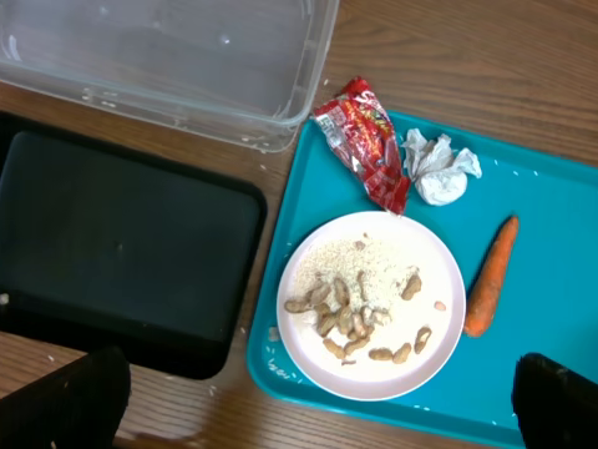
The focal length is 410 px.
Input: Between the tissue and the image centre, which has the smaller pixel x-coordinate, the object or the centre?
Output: the centre
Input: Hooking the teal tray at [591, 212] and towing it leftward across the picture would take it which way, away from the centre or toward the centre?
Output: toward the centre
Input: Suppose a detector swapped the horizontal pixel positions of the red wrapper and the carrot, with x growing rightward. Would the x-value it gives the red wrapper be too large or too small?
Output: too large
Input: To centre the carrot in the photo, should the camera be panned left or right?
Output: right
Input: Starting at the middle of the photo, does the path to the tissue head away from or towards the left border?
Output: away from
